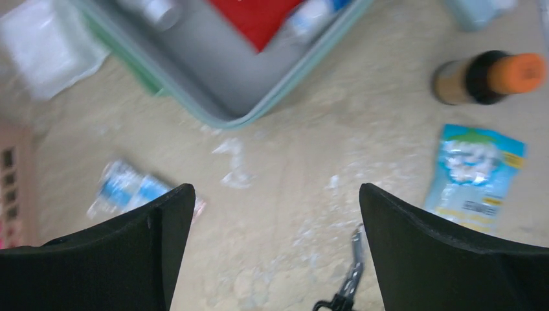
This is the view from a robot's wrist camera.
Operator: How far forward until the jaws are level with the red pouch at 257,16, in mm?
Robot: 191
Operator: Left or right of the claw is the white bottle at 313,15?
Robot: right
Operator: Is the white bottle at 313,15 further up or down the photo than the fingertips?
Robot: up
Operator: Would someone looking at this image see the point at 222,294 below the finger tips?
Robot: yes
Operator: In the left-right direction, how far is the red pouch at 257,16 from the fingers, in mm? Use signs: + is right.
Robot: -19
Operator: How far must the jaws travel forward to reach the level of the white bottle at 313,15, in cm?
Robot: 17.9
